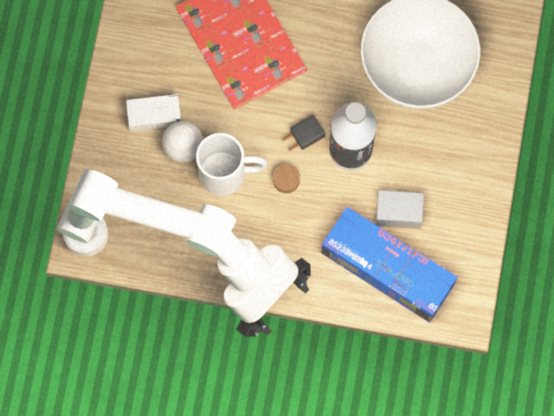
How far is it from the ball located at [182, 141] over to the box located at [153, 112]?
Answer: Just about 0.08m.
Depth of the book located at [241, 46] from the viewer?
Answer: About 3.33m.
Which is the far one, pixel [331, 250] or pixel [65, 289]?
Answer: Pixel [65, 289] is the farther one.
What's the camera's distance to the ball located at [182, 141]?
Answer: Around 3.24m.
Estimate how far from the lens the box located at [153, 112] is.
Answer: Maybe 3.28m.
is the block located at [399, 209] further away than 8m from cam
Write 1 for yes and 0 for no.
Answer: 0
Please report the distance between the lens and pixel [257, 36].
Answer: 3.33m or so.
